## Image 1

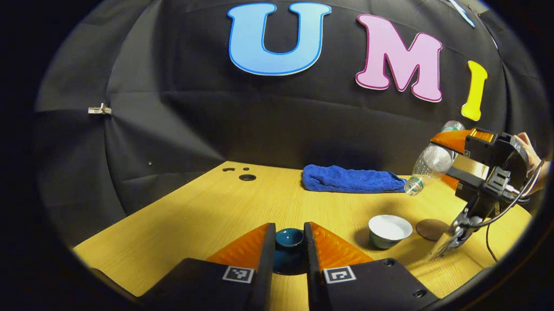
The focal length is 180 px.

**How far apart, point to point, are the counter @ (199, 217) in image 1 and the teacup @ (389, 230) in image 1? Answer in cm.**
34.7 cm.

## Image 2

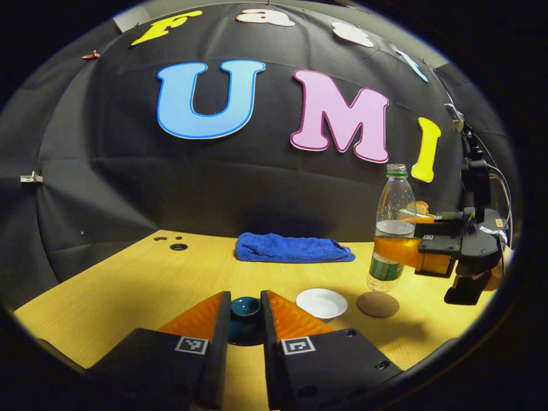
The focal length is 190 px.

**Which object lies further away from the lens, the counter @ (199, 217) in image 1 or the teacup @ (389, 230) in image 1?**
The counter.

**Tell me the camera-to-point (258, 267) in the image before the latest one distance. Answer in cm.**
7.9 cm.

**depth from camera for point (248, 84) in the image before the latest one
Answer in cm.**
49.0 cm.

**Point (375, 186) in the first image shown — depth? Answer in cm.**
45.2 cm.

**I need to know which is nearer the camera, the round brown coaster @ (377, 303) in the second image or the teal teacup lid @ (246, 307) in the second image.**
The teal teacup lid.

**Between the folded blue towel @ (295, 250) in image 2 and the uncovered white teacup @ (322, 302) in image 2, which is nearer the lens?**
The uncovered white teacup.

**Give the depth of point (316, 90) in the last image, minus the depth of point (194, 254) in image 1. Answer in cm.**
24.2 cm.

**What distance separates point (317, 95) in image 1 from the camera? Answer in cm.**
48.1 cm.

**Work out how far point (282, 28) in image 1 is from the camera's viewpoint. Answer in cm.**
39.1 cm.

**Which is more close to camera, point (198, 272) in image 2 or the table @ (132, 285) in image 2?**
The table @ (132, 285) in image 2.

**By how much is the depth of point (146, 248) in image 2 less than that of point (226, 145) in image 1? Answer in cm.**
21.1 cm.

